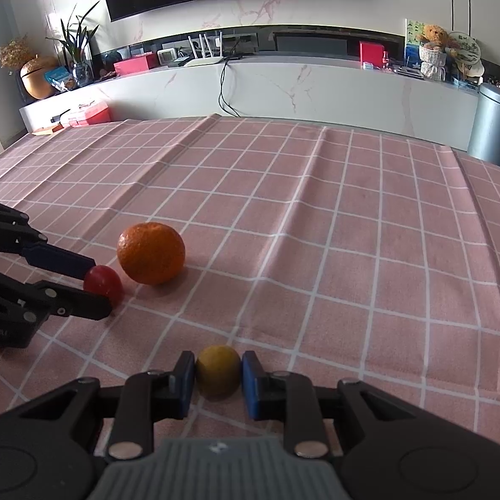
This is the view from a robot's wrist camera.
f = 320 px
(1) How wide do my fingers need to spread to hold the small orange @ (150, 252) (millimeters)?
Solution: 45 millimeters
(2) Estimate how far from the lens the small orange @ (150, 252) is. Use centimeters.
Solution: 19.5 centimeters
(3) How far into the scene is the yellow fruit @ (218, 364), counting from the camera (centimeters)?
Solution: 14.3 centimeters
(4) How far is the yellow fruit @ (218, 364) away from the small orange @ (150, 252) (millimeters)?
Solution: 88 millimeters
